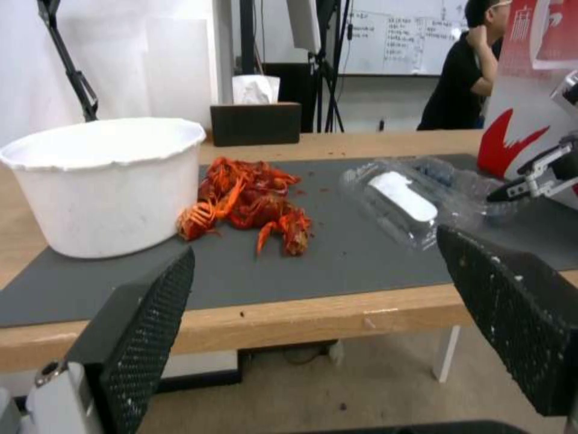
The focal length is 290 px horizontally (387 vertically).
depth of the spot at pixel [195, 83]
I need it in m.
0.775 m

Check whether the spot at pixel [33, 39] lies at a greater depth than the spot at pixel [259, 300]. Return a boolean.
true

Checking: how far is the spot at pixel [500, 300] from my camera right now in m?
0.083 m

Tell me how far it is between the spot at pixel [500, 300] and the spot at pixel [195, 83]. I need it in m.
0.810 m

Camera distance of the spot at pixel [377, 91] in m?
3.015 m

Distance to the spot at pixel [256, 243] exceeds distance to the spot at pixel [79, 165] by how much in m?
0.083 m

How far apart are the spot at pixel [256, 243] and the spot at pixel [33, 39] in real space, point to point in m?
0.773 m

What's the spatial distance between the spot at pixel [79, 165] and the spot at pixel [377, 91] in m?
3.100 m

